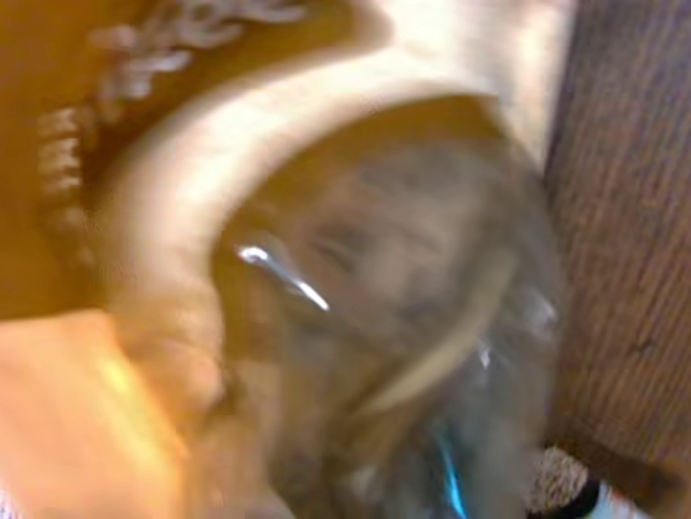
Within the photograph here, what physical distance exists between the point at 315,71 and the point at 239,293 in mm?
49

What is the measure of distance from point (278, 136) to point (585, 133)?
61 mm

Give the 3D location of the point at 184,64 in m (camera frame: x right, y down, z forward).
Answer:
(-0.032, -0.039, 0.094)

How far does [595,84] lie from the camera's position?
3.48 inches

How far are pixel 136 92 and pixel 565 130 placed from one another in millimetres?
87

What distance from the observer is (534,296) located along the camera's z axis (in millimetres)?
98

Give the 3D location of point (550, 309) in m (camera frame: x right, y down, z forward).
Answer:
(0.044, 0.011, 0.098)

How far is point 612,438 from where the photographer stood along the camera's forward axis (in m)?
0.103

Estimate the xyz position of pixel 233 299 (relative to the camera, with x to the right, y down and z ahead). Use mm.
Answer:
(-24, 9, 103)

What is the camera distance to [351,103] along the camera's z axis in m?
0.093

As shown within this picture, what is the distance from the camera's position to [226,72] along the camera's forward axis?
0.094m

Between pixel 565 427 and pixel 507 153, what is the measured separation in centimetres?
6.3

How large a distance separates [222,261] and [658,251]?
9.1 cm

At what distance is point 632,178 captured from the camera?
9.1cm

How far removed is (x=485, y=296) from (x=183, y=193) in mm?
68

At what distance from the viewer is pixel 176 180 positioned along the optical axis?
10.0 centimetres

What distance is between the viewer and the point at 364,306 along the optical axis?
9.9cm

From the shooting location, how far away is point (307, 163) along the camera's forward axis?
96 mm
